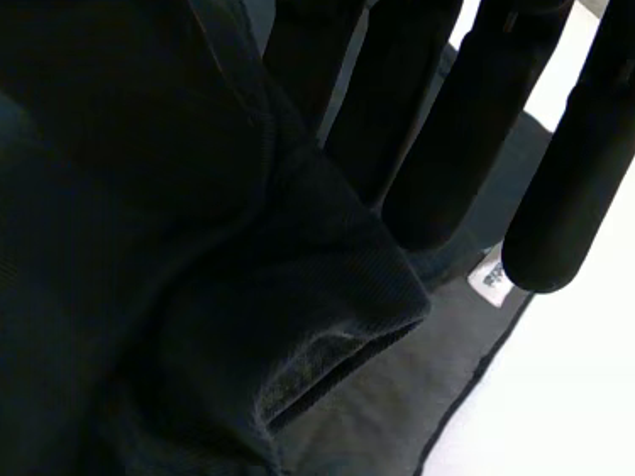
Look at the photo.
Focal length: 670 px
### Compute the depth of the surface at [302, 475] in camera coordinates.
Somewhere near 0.178 m.

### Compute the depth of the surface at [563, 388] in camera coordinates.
Somewhere near 0.253 m.

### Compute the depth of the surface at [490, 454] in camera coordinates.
Somewhere near 0.214 m.

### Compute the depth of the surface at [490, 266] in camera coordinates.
Somewhere near 0.277 m.

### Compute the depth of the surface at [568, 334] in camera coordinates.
Somewhere near 0.276 m.

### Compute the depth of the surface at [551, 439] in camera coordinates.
Somewhere near 0.232 m.

